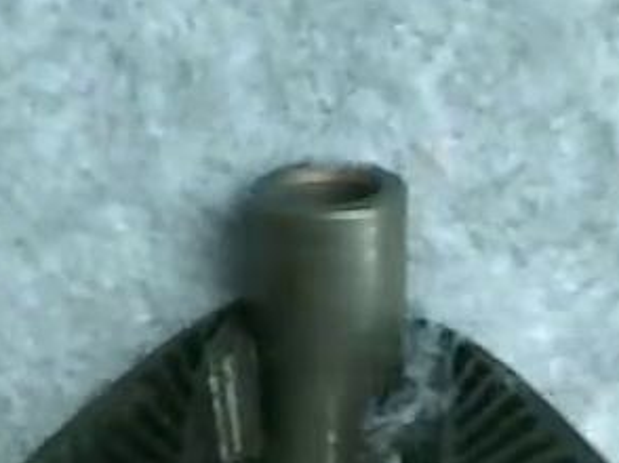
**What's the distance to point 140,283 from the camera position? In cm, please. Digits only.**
12.1

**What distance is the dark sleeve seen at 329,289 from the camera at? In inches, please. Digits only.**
4.1

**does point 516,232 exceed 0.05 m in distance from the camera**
yes

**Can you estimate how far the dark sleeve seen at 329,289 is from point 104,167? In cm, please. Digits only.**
3.2

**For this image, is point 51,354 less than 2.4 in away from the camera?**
no

